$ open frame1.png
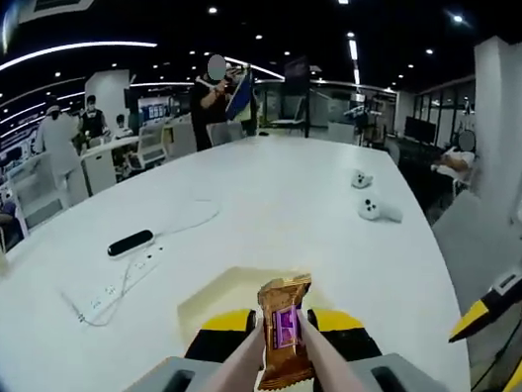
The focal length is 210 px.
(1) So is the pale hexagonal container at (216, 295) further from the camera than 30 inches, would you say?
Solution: No.
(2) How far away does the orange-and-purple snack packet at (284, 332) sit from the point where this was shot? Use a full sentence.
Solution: Along the camera's viewing axis, the orange-and-purple snack packet at (284, 332) is 3.4 inches out.
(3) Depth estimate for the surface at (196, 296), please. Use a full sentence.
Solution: In this image, the depth of the surface at (196, 296) is roughly 10.0 inches.
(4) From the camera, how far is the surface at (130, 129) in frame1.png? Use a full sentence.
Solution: The surface at (130, 129) in frame1.png lies at roughly 123.1 inches from the camera.
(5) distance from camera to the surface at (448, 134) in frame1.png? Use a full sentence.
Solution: The estimated depth of the surface at (448, 134) in frame1.png from the camera is 129.8 inches.
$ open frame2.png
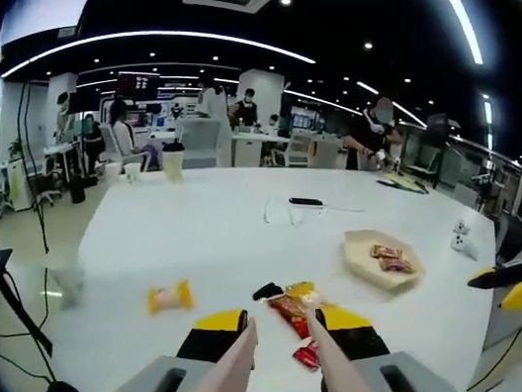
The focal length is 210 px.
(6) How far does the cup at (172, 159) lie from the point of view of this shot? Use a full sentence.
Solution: In camera coordinates, the cup at (172, 159) has a depth of 28.7 inches.
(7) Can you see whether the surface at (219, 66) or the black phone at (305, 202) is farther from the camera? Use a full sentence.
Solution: Of the two, the surface at (219, 66) and the black phone at (305, 202), the farther is the surface at (219, 66).
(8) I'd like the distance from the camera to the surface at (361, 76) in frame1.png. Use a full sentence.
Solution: The surface at (361, 76) in frame1.png is at a depth of 186.9 inches.
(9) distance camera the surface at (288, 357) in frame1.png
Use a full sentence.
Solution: The estimated depth of the surface at (288, 357) in frame1.png from the camera is 3.0 inches.
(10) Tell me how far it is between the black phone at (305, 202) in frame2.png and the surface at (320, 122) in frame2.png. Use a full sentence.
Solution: The black phone at (305, 202) in frame2.png and the surface at (320, 122) in frame2.png sit about 208.1 inches from each other.
